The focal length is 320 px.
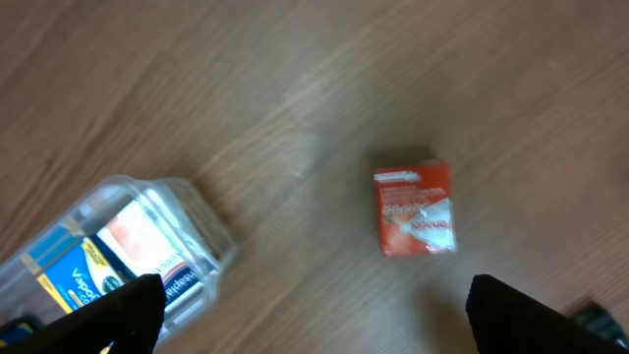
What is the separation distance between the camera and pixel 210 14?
327 millimetres

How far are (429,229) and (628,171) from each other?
207mm

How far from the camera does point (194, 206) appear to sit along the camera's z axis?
32.0cm

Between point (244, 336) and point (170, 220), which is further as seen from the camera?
point (244, 336)

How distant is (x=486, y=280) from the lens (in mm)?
86

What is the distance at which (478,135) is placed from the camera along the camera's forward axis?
0.321 meters

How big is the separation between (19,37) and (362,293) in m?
0.469

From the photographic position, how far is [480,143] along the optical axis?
0.322 m

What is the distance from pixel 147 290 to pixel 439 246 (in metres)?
0.282

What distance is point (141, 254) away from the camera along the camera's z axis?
1.049 feet

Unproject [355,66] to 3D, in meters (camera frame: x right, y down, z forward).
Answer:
(0.044, -0.110, 0.322)

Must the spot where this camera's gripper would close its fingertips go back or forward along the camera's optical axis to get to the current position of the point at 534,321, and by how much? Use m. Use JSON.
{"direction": "back", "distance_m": 0.029}

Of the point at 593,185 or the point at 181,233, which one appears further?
the point at 593,185

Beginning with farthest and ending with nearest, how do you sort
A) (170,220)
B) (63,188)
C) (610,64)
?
(63,188) → (610,64) → (170,220)

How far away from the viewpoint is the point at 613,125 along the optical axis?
309mm

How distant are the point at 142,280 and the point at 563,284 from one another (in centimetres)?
40.6

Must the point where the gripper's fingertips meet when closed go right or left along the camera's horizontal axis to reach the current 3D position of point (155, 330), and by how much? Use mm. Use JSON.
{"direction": "left", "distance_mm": 45}

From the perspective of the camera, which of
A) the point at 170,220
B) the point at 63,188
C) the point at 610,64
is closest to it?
the point at 170,220

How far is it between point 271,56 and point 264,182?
0.131 metres

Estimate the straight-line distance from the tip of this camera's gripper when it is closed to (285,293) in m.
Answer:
0.283

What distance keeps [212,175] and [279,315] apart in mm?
175

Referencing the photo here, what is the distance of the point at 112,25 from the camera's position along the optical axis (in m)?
0.336

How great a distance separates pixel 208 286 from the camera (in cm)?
26.9

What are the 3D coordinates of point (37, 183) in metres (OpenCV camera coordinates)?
(-0.318, 0.009, 0.366)

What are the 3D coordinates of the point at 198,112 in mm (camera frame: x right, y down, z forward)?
(-122, -67, 341)

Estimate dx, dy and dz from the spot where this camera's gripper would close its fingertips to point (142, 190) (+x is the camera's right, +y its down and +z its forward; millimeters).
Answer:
(-140, -23, 169)
